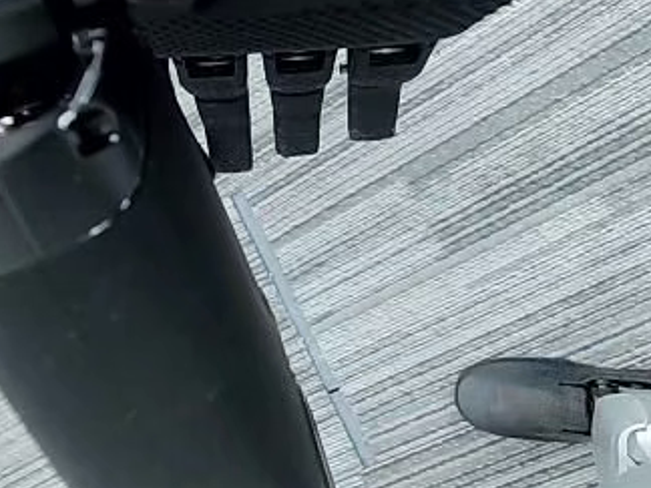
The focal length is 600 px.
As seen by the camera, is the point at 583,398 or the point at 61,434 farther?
the point at 583,398

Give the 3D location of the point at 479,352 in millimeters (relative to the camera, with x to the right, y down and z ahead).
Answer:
(138, 99, 614)

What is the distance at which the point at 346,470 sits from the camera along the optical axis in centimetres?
64.8

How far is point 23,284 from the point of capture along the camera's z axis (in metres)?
0.065

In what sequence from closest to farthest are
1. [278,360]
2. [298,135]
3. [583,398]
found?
[278,360] < [298,135] < [583,398]

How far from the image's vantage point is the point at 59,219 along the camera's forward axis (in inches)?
2.43

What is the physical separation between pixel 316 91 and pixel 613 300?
0.525 m

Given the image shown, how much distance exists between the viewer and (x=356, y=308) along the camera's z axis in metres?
0.643

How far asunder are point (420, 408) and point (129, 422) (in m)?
0.574

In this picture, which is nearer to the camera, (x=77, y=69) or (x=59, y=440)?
(x=77, y=69)

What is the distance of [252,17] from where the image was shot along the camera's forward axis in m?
0.068

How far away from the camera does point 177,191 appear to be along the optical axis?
0.072m

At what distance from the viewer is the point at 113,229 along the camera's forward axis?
0.066 m

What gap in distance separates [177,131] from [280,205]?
591mm

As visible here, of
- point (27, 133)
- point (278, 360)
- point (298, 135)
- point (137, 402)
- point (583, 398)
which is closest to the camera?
point (27, 133)

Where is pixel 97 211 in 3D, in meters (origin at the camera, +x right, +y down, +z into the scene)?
(-0.025, -0.003, 0.064)

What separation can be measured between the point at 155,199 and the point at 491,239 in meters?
0.568

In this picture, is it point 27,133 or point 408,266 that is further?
point 408,266

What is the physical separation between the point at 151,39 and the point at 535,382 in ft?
1.820

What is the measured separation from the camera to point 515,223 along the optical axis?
0.606 metres

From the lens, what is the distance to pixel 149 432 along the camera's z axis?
82 millimetres

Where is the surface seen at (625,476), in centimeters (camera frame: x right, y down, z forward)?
(10.5, 8.3, 25.2)

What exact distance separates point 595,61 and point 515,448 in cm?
35.6
